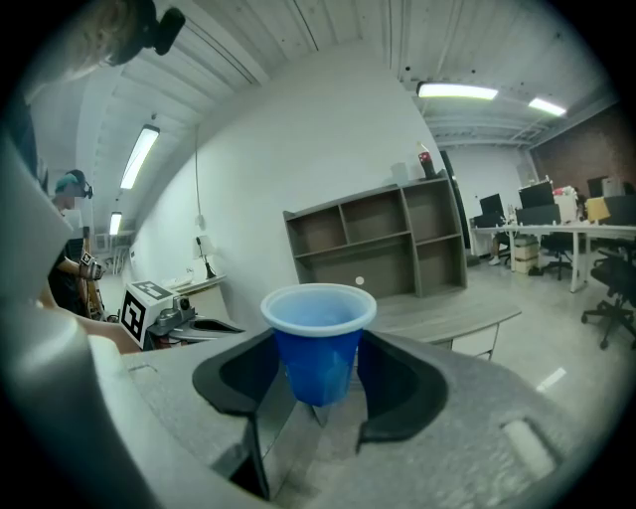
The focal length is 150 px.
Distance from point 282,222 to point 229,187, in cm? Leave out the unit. 63.4
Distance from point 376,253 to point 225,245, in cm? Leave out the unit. 118.0
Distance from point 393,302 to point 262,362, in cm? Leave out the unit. 78.3
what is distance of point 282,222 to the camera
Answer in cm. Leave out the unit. 97.6
